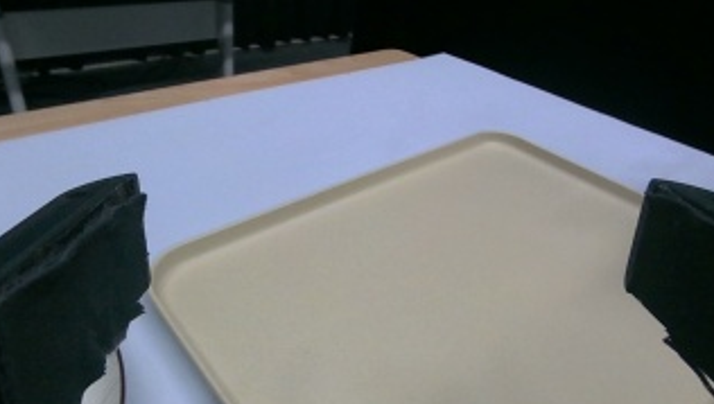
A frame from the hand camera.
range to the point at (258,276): 298 mm
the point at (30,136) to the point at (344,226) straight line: 280 mm
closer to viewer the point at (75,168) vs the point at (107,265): The point at (107,265)
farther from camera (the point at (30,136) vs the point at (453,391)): The point at (30,136)
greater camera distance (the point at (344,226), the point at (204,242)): The point at (344,226)
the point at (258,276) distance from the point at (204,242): 42 mm
